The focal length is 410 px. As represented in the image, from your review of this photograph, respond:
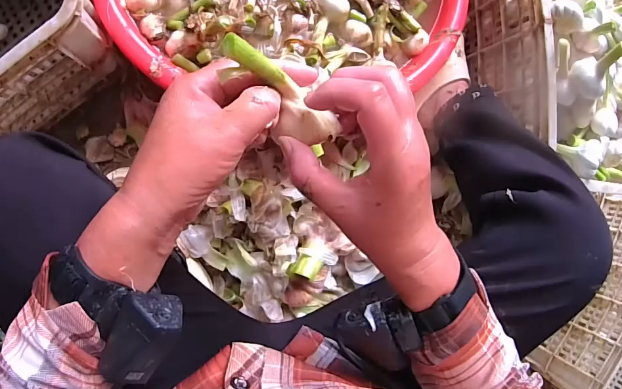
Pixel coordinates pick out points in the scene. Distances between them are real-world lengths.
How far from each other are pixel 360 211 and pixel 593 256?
0.26m

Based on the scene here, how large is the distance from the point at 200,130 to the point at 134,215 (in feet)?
0.20

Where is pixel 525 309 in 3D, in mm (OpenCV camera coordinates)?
(210, 114, 343)

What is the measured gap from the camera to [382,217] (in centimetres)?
24.9

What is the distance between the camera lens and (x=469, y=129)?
545mm

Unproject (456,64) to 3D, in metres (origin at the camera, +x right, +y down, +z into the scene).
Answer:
(0.253, -0.213, 0.635)

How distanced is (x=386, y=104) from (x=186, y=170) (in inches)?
4.69

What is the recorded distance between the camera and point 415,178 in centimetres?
24.0

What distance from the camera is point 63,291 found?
8.29 inches

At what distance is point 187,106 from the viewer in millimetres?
226

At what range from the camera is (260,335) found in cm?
40.0

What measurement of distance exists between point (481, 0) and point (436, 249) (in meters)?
0.59

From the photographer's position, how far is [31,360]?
0.21m

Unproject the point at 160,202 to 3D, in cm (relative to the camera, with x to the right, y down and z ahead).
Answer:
(-8.3, 0.5, 21.5)

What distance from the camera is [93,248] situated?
0.699 feet

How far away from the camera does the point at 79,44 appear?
428 mm
